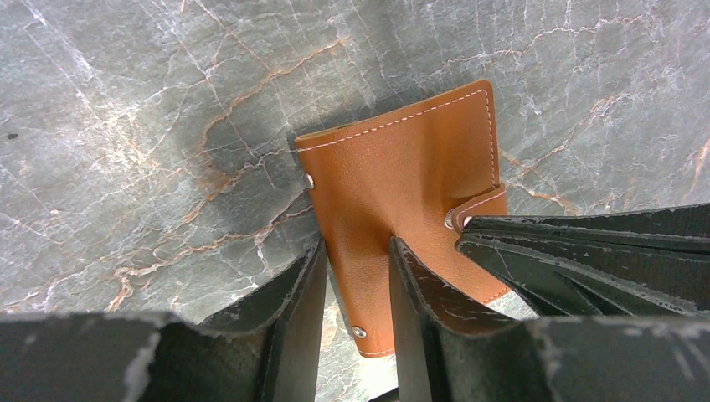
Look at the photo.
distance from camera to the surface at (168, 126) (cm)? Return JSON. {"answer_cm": 11.9}
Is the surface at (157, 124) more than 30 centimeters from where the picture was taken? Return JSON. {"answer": false}
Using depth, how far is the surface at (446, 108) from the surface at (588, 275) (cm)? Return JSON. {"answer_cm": 7.2}
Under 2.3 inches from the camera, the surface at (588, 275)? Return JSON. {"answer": false}
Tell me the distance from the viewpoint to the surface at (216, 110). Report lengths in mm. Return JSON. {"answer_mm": 122}
